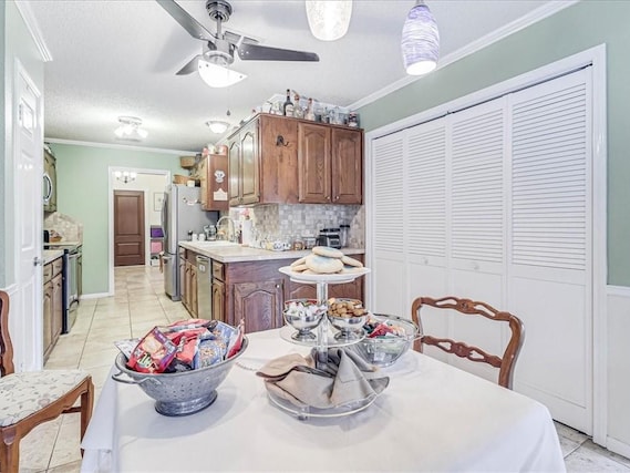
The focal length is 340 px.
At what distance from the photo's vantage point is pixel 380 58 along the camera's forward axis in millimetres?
2691

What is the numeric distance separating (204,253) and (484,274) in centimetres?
254

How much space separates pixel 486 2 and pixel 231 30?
1.60 meters

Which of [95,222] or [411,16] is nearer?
[411,16]

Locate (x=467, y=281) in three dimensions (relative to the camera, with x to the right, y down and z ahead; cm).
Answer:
(115, 34, 256)

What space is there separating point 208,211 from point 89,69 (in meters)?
2.65

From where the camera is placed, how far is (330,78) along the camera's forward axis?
3.05 m

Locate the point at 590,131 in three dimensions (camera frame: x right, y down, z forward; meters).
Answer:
(1.52, -0.58, 1.87)

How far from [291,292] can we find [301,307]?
2.09 metres

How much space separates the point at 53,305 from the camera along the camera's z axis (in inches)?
128

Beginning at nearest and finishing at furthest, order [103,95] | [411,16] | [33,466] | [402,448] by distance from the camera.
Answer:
[402,448]
[411,16]
[33,466]
[103,95]

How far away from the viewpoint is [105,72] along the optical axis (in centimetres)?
293

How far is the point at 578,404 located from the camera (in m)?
1.95

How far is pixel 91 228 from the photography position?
5.38m

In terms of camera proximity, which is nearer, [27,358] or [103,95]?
[27,358]

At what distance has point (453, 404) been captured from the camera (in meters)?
0.84

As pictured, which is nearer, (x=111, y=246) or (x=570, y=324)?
(x=570, y=324)

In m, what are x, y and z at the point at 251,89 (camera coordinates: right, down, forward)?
(-0.62, -1.43, 3.30)

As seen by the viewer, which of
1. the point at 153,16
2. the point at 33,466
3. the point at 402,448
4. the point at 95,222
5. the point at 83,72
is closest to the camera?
the point at 402,448

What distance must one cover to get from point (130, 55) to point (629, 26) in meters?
3.19

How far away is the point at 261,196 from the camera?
126 inches

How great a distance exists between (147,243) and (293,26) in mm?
8757

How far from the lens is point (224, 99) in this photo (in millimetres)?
3576
